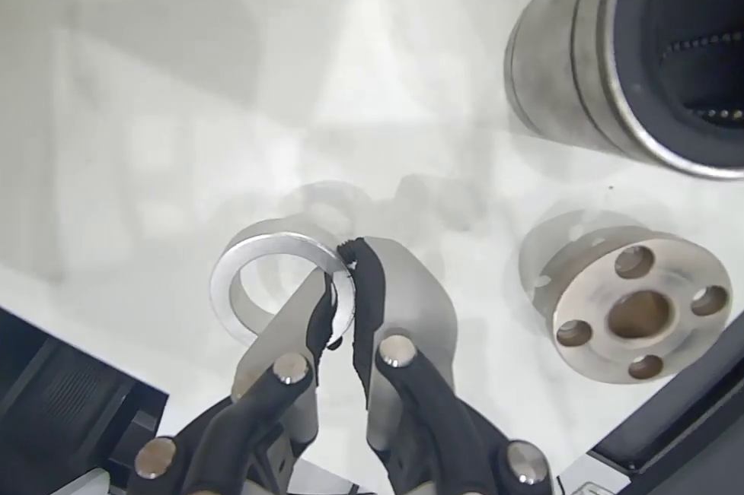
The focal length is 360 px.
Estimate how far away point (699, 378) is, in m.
0.692
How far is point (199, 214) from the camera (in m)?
0.156
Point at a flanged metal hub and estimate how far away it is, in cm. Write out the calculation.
Position in the image: (639, 317)
Opposite edges: (553, 342), (719, 261)
Size in the image = √((719 − 553)² + (342 − 261)²) = 185 px
Actual size ≈ 5.6 cm
Depth = focal length × actual size ÷ size in the image = 360 × 5.6 ÷ 185 = 10.9 cm
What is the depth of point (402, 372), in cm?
8.4
